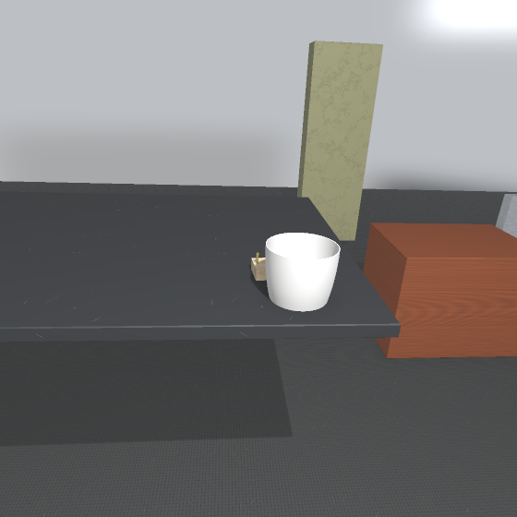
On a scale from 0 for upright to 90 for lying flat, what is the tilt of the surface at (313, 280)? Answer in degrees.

4 degrees

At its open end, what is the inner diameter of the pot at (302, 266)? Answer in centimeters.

13.8 cm

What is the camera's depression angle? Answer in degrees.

24 degrees

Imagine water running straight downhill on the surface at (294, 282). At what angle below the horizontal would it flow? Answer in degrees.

85 degrees

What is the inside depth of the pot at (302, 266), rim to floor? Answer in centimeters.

10.4 cm

